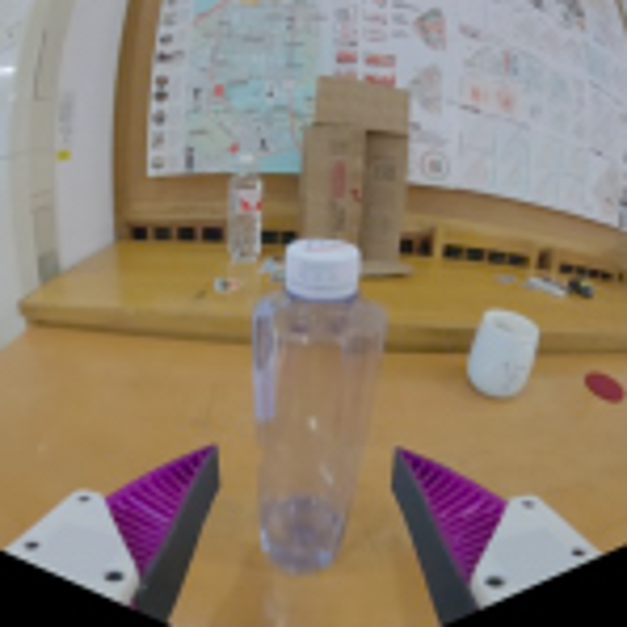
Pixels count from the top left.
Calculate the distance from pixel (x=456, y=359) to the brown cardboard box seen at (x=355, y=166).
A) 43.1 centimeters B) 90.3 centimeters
A) 43.1 centimeters

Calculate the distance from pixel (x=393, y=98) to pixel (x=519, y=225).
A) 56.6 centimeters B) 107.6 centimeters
A) 56.6 centimeters

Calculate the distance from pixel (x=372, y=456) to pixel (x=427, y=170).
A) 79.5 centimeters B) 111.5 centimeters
A) 79.5 centimeters

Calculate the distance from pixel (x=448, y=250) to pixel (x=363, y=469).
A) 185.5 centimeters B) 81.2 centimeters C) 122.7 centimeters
B) 81.2 centimeters

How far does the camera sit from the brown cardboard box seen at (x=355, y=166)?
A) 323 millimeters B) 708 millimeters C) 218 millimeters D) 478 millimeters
B) 708 millimeters

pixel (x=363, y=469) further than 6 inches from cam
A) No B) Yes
B) Yes

